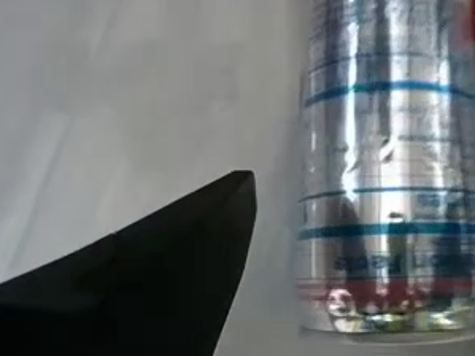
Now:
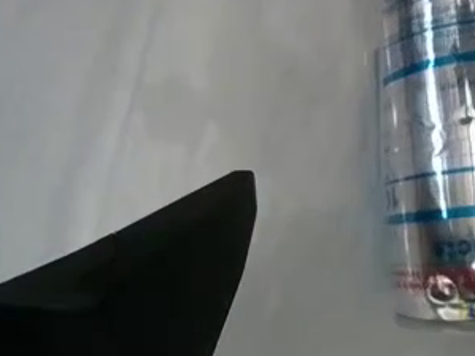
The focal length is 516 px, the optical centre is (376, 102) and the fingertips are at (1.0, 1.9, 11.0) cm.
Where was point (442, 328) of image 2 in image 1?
[338, 339]
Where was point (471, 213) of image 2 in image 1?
[372, 231]
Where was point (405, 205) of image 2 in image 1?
[315, 221]
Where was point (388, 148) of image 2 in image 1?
[305, 166]
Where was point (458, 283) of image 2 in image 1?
[354, 297]
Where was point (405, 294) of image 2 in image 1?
[308, 306]
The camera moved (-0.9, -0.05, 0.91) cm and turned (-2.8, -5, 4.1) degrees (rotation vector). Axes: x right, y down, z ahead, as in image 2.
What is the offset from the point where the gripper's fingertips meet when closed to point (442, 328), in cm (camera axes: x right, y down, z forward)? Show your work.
Same point in image 1: (338, 339)
Lens distortion: small
Without the rotation = (338, 339) rotated by (2.8, 5, -4.1) degrees = (399, 309)
Disparity in x = 399 − 442 = -43 px
Pixels from centre = 399 − 376 = 23 px
Depth = (focal length × move right − pixels from centre × move ahead) / disparity = (516 × (-0.9) − 23 × 0.91) / (-43) = (-464.4 − 20.93) / (-43) = -485.33 / (-43) = 11.3 cm
Right of the camera = (x − centre x) × depth / focal length = (442 − 376) × 11.3 / 516 = 1.4 cm
Down from the camera = (y − centre y) × depth / focal length = (328 − 102) × 11.3 / 516 = 4.9 cm
Offset = (right, down, depth) − fingertips = (1.4, 4.9, 11.3) − (1.0, 1.9, 11.0) = (0.4, 3.0, 0.3) cm
If I closed now, would that point be between the fingertips? no
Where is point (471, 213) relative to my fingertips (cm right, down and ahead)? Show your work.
Same point in image 1: (372, 231)
Lens distortion: small
Without the rotation = (372, 231) rotated by (2.8, 5, -4.1) degrees = (425, 203)
Disparity in x = 425 − 471 = -46 px
Pixels from centre = 425 − 376 = 49 px
Depth = (focal length × move right − pixels from centre × move ahead) / disparity = (516 × (-0.9) − 49 × 0.91) / (-46) = (-464.4 − 44.59) / (-46) = -508.99 / (-46) = 11.1 cm
Right of the camera = (x − centre x) × depth / focal length = (471 − 376) × 11.1 / 516 = 2.0 cm
Down from the camera = (y − centre y) × depth / focal length = (213 − 102) × 11.1 / 516 = 2.4 cm
Offset = (right, down, depth) − fingertips = (2.0, 2.4, 11.1) − (1.0, 1.9, 11.0) = (1.0, 0.5, 0.1) cm
If I closed now, would that point be between the fingertips? yes
